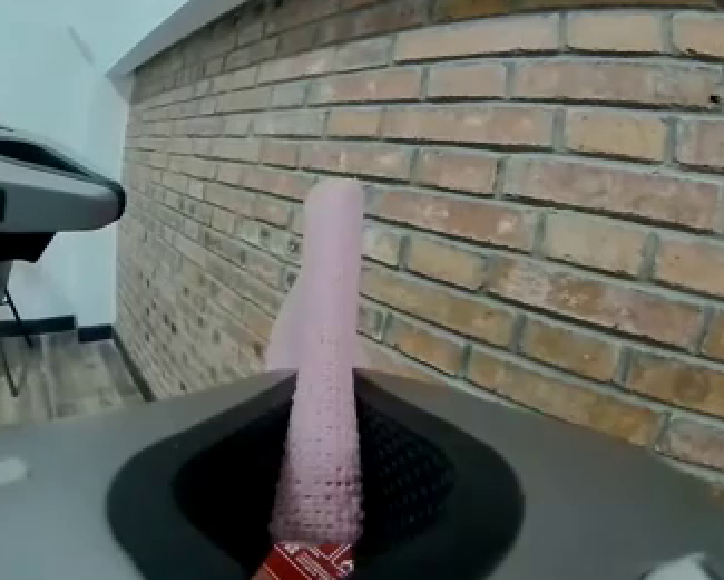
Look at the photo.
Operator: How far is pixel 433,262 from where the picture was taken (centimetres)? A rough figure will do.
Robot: 45
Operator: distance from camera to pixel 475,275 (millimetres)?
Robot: 415
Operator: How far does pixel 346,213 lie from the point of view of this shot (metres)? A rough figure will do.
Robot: 0.13
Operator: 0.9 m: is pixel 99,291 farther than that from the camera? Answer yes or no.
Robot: Yes.
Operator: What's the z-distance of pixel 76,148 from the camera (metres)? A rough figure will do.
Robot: 1.23
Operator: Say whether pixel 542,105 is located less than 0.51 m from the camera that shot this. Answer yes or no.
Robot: Yes.
